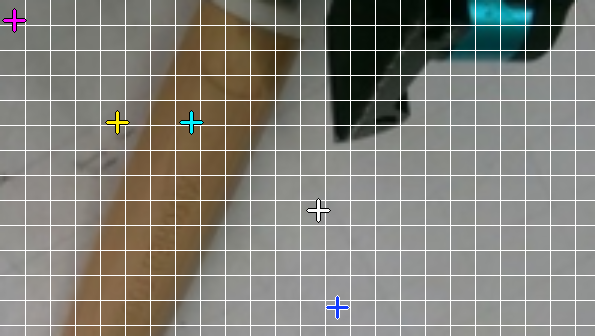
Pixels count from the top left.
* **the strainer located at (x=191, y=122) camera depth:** 4 inches.
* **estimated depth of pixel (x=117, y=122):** 5 inches.
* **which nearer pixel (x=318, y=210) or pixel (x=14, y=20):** Pixel (x=14, y=20).
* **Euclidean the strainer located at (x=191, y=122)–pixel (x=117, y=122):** 1 inch.
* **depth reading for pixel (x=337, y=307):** 6 inches.
